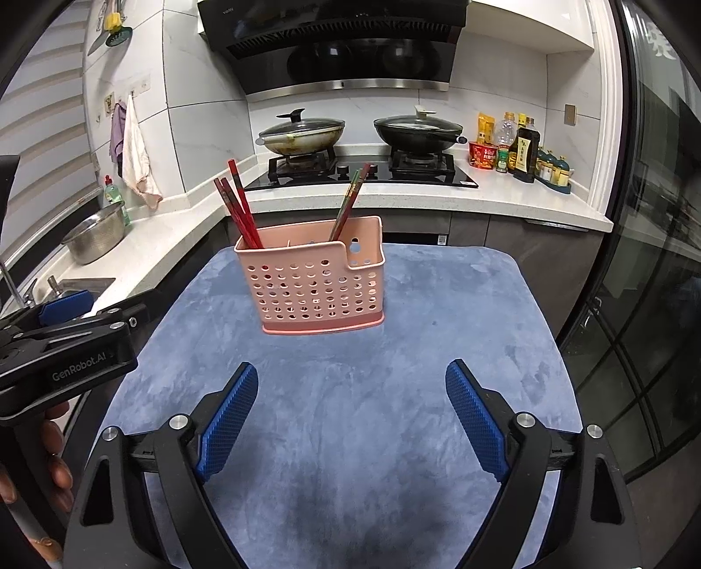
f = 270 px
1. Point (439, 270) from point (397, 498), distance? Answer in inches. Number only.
15.6
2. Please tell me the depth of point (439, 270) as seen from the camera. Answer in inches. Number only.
19.5
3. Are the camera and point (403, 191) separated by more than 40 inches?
no
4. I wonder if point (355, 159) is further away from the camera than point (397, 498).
yes
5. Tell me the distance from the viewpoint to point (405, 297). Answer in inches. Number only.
17.5
